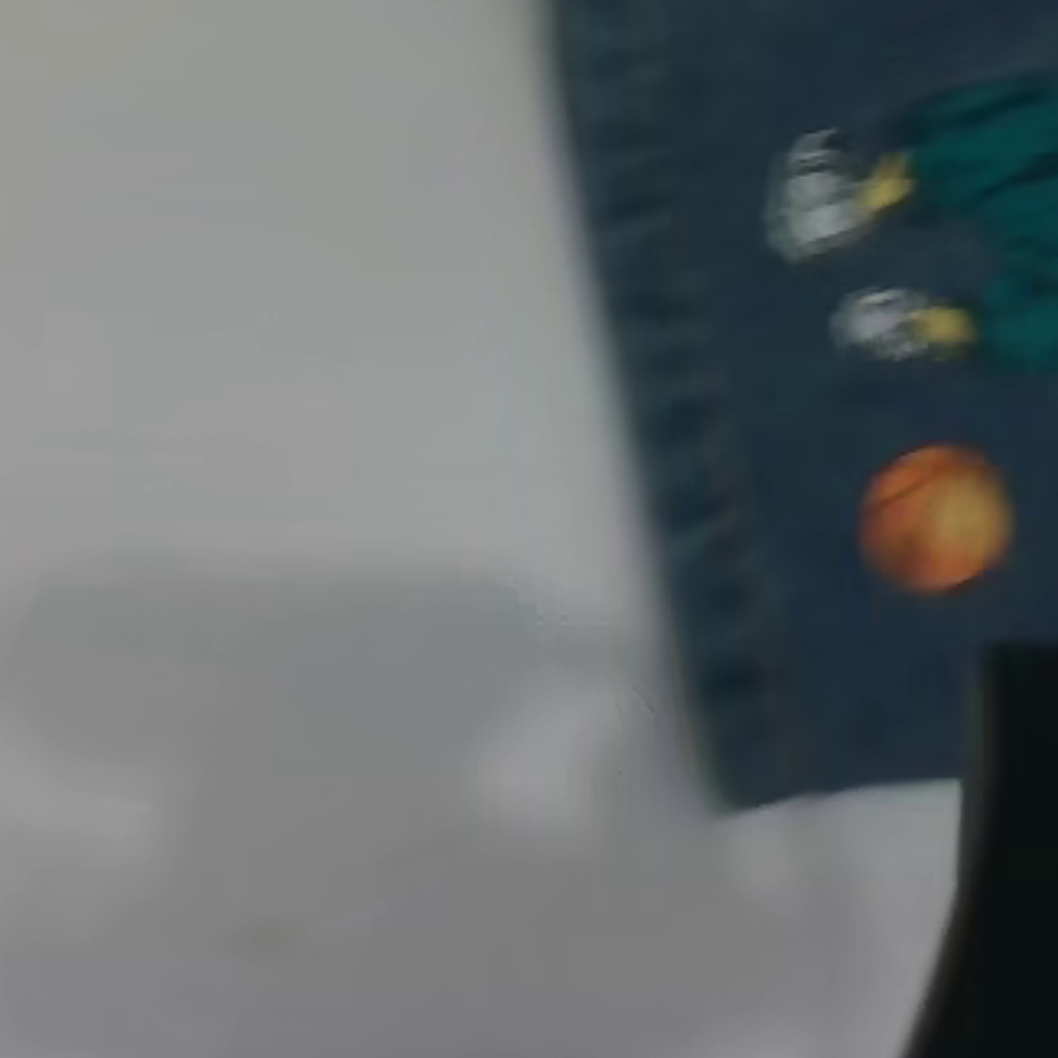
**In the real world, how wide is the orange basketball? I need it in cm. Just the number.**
2.8

